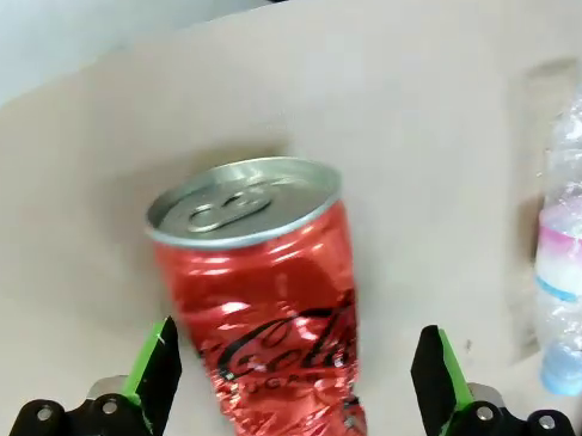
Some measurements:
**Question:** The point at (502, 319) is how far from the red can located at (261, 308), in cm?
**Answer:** 16cm.

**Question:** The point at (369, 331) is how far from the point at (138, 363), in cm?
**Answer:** 10cm.

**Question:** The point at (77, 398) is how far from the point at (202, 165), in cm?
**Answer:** 11cm.

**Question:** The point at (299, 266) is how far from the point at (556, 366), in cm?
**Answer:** 18cm.

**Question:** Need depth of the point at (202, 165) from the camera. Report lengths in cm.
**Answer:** 14cm.

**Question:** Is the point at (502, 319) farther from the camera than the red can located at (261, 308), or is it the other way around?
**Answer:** The point at (502, 319).

